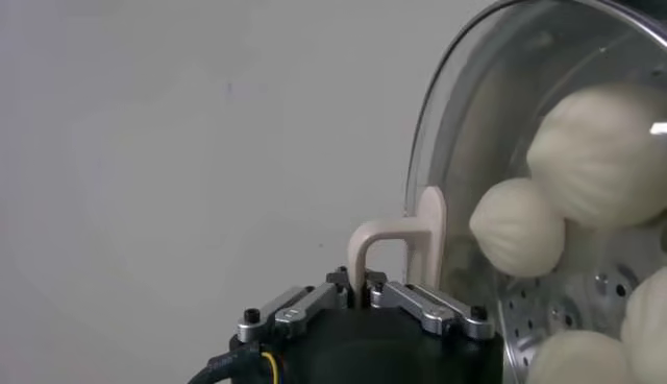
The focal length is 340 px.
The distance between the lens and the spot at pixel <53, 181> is 18.9 inches.
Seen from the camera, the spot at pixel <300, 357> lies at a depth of 5.3 inches.
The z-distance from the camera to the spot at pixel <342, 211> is 19.9 inches.
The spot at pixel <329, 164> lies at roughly 19.4 inches from the camera.
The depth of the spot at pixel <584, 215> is 7.4 inches.
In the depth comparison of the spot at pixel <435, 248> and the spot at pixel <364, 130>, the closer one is the spot at pixel <435, 248>.
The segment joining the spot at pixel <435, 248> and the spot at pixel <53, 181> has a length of 21.2 inches.
